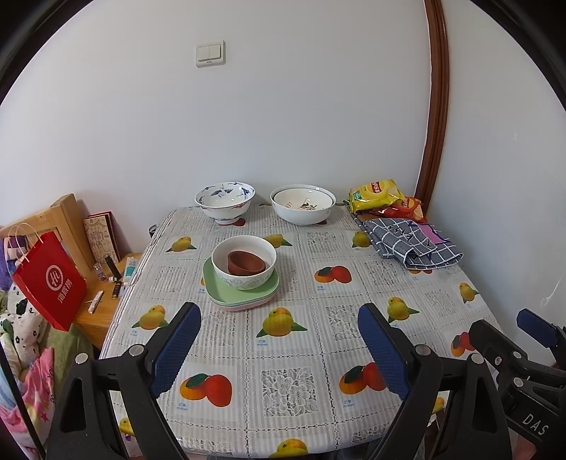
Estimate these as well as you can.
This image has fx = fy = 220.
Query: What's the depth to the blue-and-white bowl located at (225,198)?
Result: 68.3 centimeters
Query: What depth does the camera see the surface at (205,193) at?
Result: 64.3 centimeters
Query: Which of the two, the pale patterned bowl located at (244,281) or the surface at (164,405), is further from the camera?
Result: the pale patterned bowl located at (244,281)
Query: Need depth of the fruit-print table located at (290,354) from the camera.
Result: 32.0 centimeters
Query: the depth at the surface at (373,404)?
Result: 24.1 centimeters
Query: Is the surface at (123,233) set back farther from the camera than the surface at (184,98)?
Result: yes
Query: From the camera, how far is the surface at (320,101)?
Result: 56.8 centimeters
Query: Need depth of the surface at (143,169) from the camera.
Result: 62.2 centimeters
